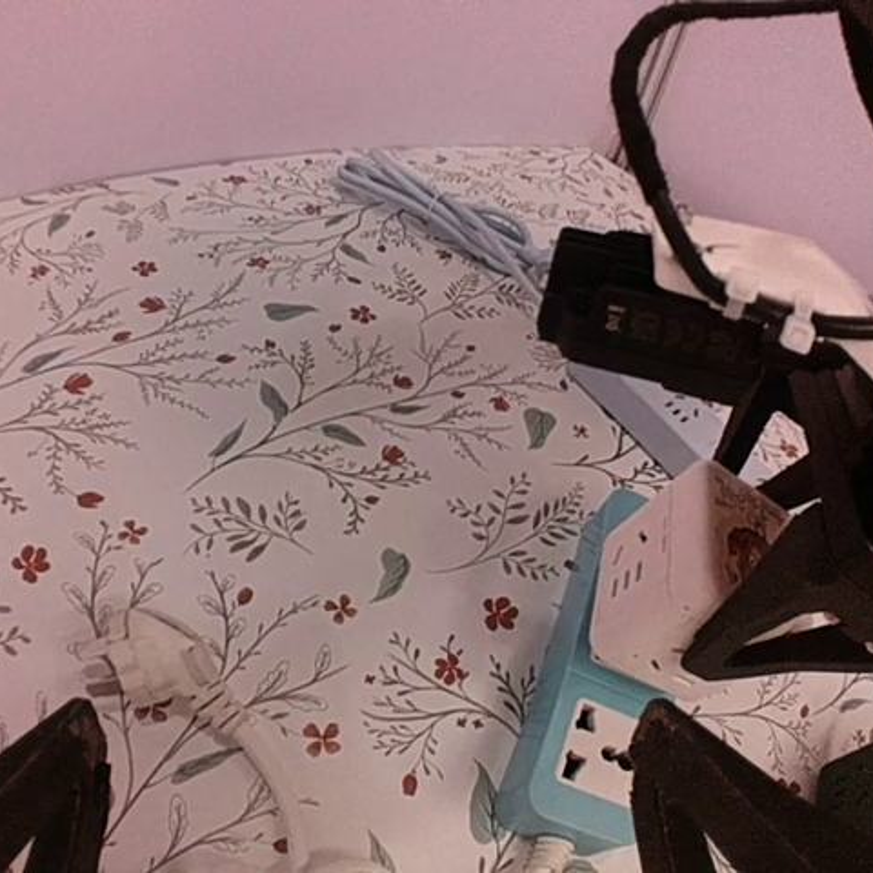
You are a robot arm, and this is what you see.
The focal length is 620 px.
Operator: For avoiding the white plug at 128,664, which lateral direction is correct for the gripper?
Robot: right
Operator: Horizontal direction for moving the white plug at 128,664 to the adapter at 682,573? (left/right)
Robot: right
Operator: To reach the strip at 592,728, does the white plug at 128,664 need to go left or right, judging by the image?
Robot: right
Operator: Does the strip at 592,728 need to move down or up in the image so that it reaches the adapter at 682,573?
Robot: up
